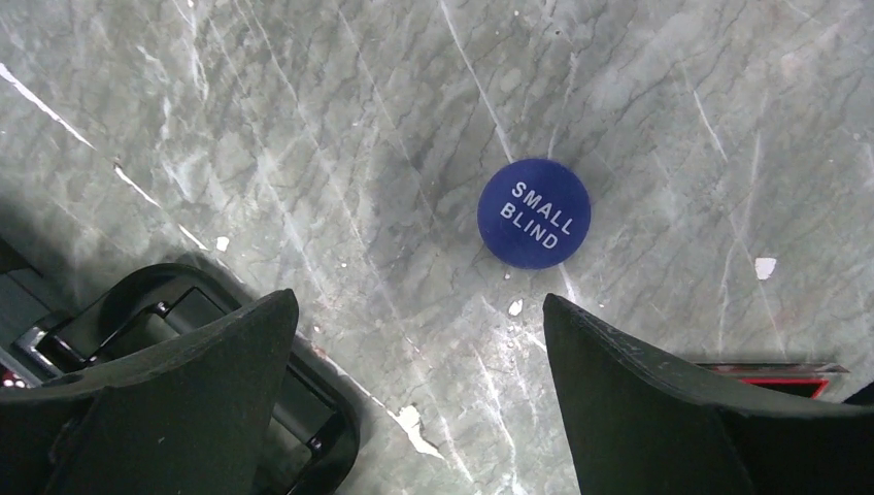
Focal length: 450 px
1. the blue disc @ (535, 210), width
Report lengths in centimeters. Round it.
5 cm
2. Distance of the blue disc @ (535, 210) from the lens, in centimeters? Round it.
19 cm
